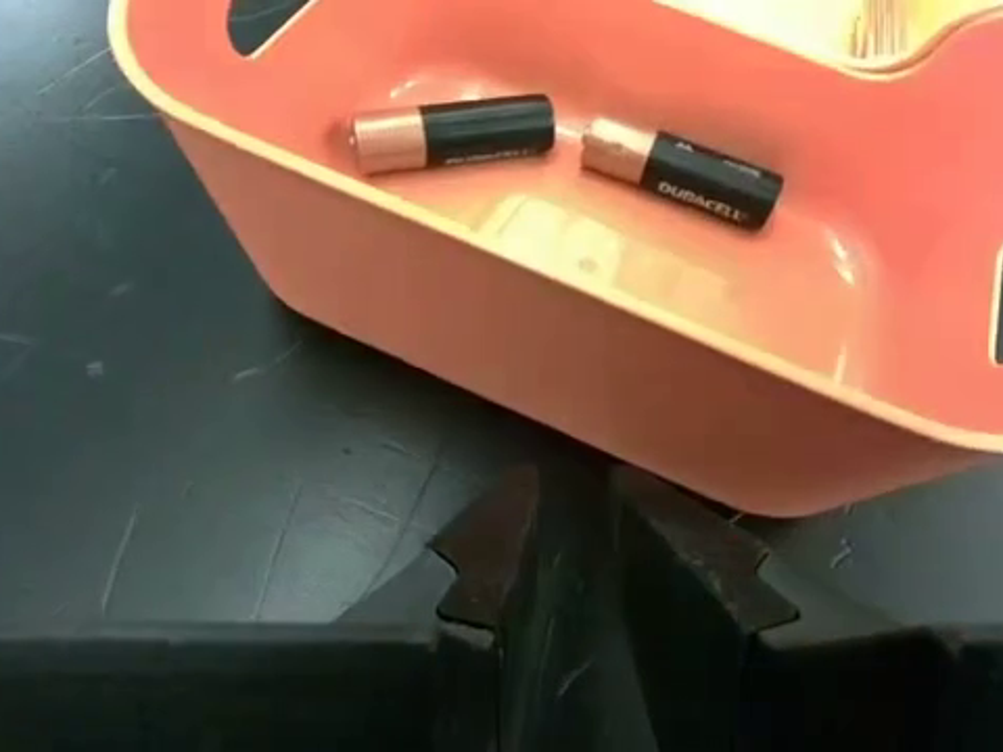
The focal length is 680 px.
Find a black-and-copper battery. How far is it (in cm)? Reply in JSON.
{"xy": [446, 134], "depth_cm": 16.5}
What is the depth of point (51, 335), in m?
0.148
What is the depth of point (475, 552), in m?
0.074
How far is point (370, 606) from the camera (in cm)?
6.2
